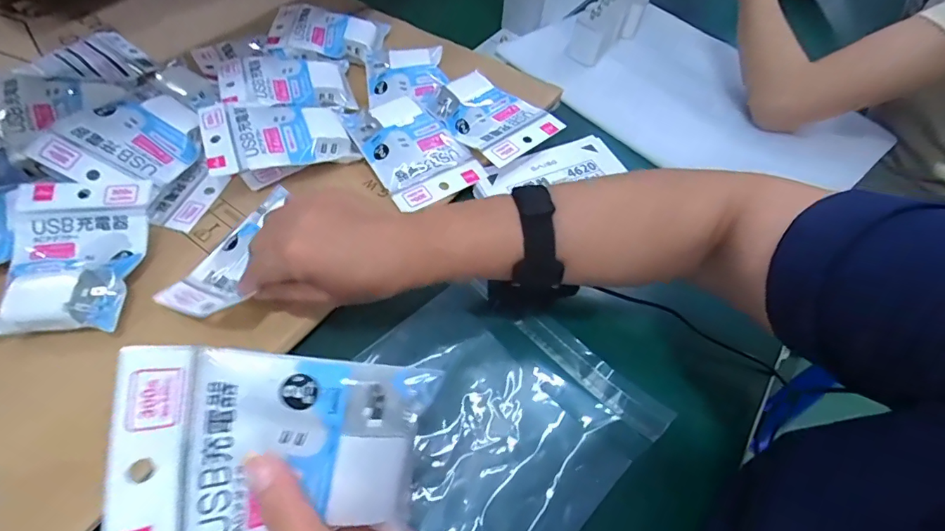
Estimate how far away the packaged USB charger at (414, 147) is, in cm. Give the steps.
Edges: (384, 103), (448, 197)
True span ≈ 11.2 cm
Span in the image = √((448 − 384)² + (197 − 103)²) = 114 px
Focal length ≈ 470 px
Depth = focal length × true span ÷ span in the image = 470 × 11.2 ÷ 114 = 46.2 cm
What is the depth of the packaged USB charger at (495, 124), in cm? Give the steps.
Edges: (442, 86), (534, 147)
True span ≈ 11.5 cm
Span in the image = √((534 − 442)² + (147 − 86)²) = 110 px
Depth = focal length × true span ÷ span in the image = 470 × 11.5 ÷ 110 = 49.1 cm
